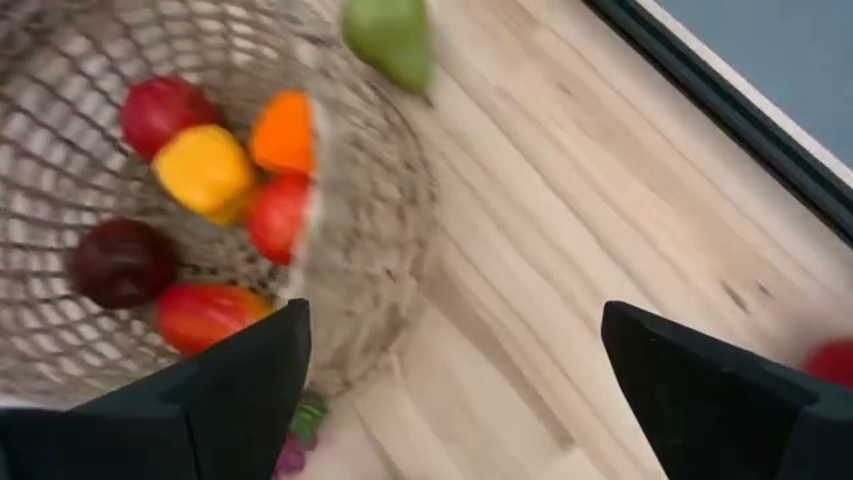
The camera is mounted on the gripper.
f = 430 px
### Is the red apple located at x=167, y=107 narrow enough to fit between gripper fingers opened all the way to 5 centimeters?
No.

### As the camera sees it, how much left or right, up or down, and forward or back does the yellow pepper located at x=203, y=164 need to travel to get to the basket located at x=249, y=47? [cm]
Right 3.0 centimeters, up 11.0 centimeters, forward 2.2 centimeters.

